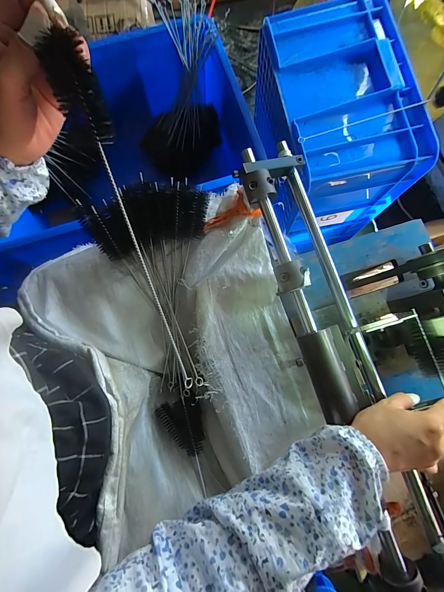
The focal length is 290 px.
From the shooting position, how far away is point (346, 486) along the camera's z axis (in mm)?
262

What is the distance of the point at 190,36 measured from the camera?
2.082ft

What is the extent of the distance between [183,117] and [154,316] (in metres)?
0.573

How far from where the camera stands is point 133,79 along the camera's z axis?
0.738 m

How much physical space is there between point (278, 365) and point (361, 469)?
7.20 inches

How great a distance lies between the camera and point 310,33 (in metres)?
0.583

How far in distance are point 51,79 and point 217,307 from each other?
1.038 feet

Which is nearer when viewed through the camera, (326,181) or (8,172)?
(8,172)

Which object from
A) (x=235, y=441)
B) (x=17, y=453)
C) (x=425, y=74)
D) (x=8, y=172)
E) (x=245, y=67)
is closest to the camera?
(x=17, y=453)

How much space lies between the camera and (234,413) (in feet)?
1.385

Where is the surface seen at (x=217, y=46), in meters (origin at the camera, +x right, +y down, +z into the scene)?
(-0.011, -0.548, 0.609)

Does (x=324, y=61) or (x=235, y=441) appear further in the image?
(x=324, y=61)

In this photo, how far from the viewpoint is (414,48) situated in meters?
0.666

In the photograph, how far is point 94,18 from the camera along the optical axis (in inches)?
25.21

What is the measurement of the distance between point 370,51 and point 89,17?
628mm

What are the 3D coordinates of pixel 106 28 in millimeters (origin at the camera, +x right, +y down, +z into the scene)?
(-273, -634, 654)

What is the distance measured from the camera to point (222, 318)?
17.42 inches

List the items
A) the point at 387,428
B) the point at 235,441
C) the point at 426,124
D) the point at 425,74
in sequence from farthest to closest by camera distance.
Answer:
the point at 425,74 > the point at 426,124 > the point at 235,441 > the point at 387,428

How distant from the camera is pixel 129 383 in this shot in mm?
427

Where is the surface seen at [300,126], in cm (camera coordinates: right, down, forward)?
(15.4, -33.3, 55.1)

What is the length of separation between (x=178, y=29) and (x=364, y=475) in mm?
892

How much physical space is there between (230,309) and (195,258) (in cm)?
9.6
